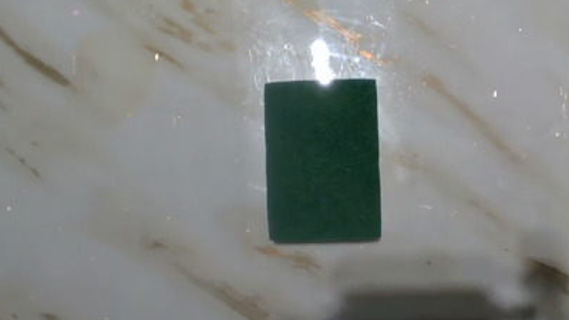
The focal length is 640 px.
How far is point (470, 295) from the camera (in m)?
0.43
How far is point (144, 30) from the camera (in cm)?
42.4
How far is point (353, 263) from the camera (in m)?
0.43
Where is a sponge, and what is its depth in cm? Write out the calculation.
Pixel: (320, 115)
Edge pixels: (320, 83), (325, 241)
Span in the image = sqrt((325 - 320)^2 + (241 - 83)^2) = 158 px
True span ≈ 9.8 cm
Depth = focal length * true span / span in the image = 640 * 9.8 / 158 = 39.7 cm
